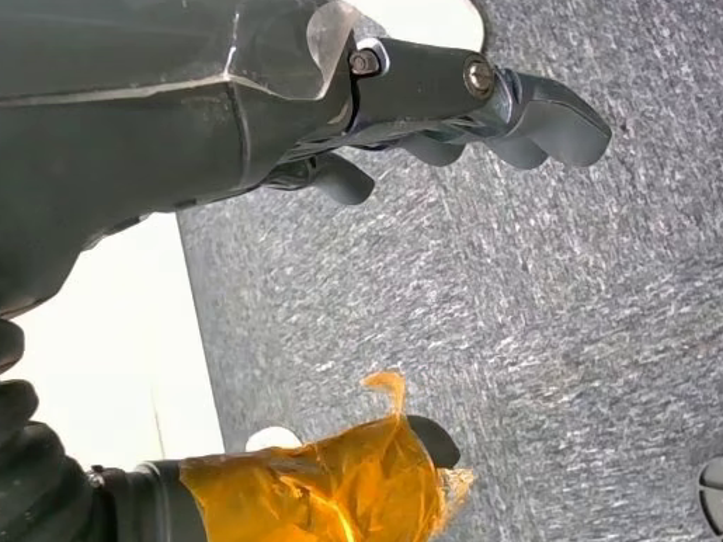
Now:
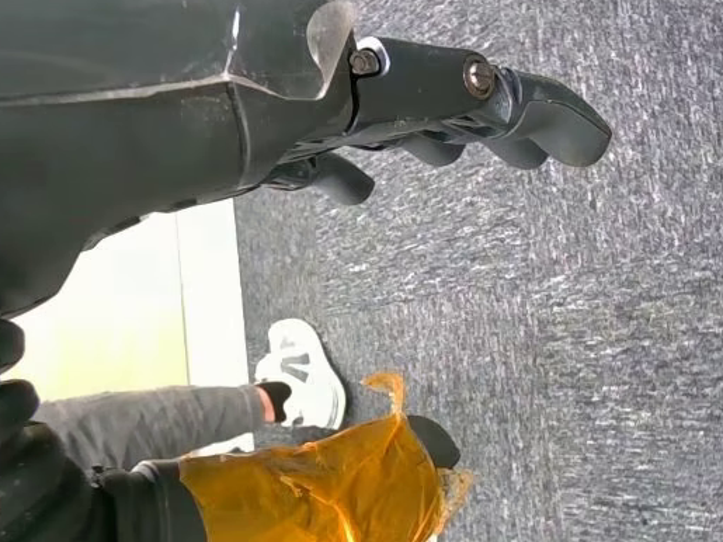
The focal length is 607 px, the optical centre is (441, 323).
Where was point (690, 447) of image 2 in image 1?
[656, 474]
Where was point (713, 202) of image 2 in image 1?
[626, 246]
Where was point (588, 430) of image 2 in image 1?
[562, 478]
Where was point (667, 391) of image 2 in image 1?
[624, 424]
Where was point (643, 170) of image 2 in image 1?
[561, 229]
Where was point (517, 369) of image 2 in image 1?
[486, 434]
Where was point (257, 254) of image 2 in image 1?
[227, 372]
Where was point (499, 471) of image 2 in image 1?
[488, 537]
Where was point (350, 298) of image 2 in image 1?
[321, 397]
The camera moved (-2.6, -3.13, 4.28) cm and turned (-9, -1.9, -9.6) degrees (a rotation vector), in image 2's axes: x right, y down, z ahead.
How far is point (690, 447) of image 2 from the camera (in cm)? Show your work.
In image 1: (656, 474)
Lens distortion: small
Without the rotation = (656, 474) rotated by (9, 1.9, 9.6) degrees = (652, 412)
Disparity in x = 652 - 690 = -38 px
Pixels from centre = 652 - 441 = 211 px
Depth = (focal length * move right - pixels from centre * move ahead) / disparity = (607 * (-2.6) - 211 * 4.28) / (-38) = (-1578.2 - 903.08) / (-38) = -2481.28 / (-38) = 65.3 cm
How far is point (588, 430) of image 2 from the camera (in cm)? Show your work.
In image 1: (562, 478)
Lens distortion: small
Without the rotation = (562, 478) rotated by (9, 1.9, 9.6) degrees = (560, 400)
Disparity in y = 400 - 430 = -30 px
Pixels from centre = 400 - 323 = 77 px
Depth = (focal length * move down - pixels from centre * move ahead) / disparity = (607 * (-3.13) - 77 * 4.28) / (-30) = (-1899.91 - 329.56) / (-30) = -2229.47 / (-30) = 74.3 cm
